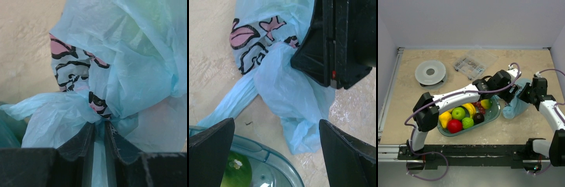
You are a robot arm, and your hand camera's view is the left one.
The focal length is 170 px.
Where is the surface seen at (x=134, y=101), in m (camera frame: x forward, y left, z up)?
(0.121, -0.030, -0.006)

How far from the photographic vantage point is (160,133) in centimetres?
13.8

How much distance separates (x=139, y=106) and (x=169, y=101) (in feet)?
0.12

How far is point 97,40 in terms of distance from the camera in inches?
4.84

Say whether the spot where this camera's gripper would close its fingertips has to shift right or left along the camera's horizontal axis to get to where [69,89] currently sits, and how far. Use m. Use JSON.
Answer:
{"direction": "left", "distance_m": 0.029}

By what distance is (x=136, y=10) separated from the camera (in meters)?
0.11

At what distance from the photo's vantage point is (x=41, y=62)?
261mm

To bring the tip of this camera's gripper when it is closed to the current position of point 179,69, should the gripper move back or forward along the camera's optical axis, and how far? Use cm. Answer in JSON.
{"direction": "back", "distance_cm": 3.1}

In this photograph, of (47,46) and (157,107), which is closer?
(157,107)

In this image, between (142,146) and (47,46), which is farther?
(47,46)

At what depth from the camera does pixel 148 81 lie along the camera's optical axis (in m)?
0.12

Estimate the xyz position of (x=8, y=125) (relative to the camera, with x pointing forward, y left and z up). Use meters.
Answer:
(0.233, 0.116, -0.043)

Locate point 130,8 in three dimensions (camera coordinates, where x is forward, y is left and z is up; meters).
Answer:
(0.111, -0.025, 0.057)

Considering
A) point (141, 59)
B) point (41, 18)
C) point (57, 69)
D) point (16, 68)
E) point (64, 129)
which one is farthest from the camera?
point (16, 68)

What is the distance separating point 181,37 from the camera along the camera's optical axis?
0.369 feet

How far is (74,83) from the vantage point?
165 millimetres

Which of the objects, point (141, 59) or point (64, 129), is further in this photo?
point (64, 129)

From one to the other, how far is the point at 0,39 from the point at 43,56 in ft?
0.31

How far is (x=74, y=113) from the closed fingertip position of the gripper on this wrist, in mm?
25

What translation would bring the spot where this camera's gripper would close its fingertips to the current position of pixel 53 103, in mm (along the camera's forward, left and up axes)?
(3, 41, 19)

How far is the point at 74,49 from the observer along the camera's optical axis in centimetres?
14.5

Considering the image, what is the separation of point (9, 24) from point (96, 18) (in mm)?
212

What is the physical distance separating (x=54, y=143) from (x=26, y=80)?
0.17 meters

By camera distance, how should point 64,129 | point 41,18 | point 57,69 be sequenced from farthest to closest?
point 41,18 → point 57,69 → point 64,129

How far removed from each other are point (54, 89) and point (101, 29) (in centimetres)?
15.8

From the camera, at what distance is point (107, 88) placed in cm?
12.3

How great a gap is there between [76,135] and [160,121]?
7.5 centimetres
